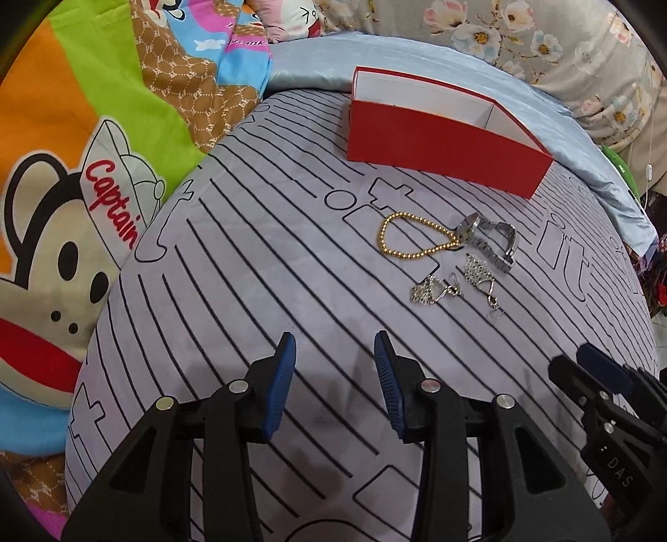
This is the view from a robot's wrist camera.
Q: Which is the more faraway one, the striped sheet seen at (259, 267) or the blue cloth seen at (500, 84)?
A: Looks like the blue cloth.
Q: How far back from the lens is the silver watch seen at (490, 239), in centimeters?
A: Around 19.1 centimeters.
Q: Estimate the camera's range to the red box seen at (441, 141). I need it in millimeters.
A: Depth: 203 millimeters.
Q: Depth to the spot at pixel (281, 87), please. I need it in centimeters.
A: 35.1 centimeters, roughly.
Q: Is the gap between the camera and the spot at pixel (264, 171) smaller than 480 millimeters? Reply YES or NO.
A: YES.
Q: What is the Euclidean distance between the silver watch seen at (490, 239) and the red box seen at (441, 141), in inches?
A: approx 4.0 inches
